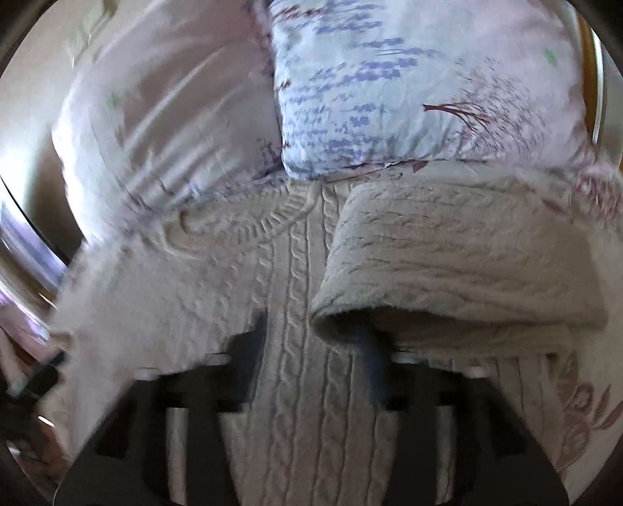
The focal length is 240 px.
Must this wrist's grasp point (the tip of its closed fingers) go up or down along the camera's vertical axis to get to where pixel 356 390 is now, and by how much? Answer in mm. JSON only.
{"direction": "down", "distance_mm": 33}

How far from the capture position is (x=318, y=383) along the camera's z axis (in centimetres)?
11.4

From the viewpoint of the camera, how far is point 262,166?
0.28 m

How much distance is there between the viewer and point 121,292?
24.1 centimetres

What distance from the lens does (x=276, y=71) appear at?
214 millimetres

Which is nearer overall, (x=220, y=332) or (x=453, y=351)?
(x=453, y=351)

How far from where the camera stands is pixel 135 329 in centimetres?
18.8

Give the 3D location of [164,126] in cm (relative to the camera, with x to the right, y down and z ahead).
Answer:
(-17.8, -15.4, 22.1)

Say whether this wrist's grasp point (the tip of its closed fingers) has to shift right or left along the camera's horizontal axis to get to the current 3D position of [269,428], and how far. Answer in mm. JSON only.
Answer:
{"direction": "left", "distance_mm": 24}

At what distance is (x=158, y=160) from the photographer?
9.80 inches

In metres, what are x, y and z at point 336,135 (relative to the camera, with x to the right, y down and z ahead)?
(0.025, -0.114, 0.213)

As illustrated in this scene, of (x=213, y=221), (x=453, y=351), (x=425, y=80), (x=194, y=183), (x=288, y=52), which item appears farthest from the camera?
(x=194, y=183)

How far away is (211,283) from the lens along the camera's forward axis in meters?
0.19

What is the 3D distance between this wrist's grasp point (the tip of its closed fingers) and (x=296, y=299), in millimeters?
27

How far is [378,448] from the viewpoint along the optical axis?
8.1 cm

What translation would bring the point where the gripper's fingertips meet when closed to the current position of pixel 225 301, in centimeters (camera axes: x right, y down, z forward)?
(-6.6, 0.1, 4.3)

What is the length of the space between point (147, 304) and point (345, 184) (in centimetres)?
23.4

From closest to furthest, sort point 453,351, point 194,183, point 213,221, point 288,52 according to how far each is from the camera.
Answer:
point 453,351
point 288,52
point 213,221
point 194,183

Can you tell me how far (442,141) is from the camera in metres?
0.19

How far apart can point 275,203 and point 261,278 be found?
0.292 feet

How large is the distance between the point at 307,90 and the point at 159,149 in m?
0.20

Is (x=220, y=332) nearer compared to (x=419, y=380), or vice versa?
(x=419, y=380)

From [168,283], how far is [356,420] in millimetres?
210

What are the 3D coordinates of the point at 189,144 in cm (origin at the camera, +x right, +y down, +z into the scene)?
(-14.8, -13.1, 24.4)

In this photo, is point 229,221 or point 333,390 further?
point 229,221

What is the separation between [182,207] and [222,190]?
0.231 feet

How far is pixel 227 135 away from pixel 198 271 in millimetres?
159
